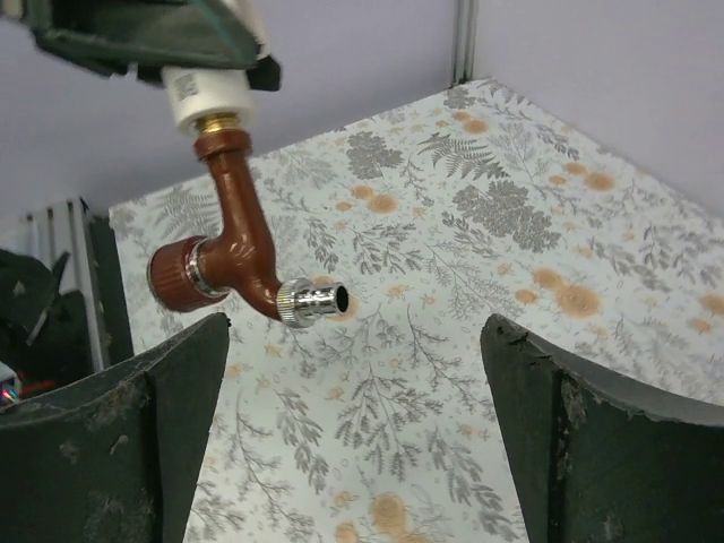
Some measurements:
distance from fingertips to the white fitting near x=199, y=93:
12.7 centimetres
